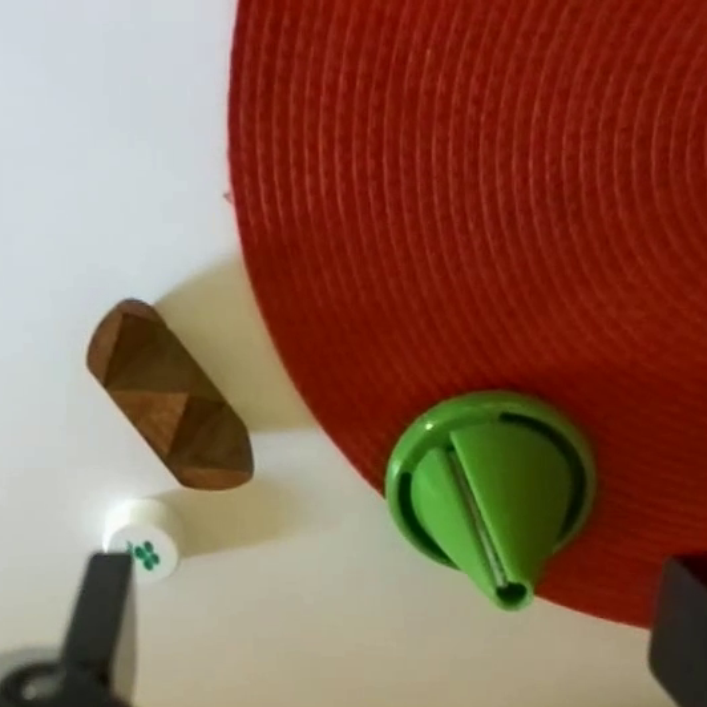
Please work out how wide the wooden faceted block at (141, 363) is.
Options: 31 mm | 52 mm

31 mm

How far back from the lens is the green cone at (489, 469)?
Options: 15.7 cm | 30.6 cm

30.6 cm

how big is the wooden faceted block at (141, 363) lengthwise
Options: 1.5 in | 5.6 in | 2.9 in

2.9 in

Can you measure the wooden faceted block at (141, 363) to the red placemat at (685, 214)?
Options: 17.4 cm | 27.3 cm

17.4 cm

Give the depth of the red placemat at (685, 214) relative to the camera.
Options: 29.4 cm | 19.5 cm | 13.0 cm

29.4 cm

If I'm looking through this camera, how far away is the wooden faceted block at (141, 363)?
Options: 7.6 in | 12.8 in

12.8 in

